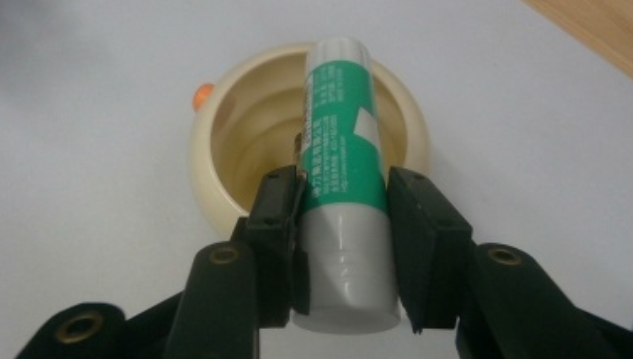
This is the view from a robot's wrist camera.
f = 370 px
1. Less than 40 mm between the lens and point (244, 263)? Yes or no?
no
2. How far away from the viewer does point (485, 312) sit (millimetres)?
approx. 62 mm
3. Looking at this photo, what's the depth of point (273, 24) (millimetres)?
approx. 283 mm
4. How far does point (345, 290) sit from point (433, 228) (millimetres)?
approx. 24 mm
